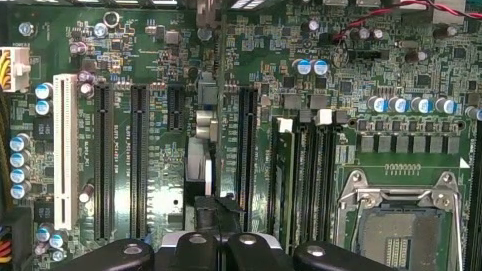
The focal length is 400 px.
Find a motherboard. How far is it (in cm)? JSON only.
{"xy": [336, 136], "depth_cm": 23.0}
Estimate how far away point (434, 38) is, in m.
0.228
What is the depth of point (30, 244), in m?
0.222
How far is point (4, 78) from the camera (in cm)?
19.4
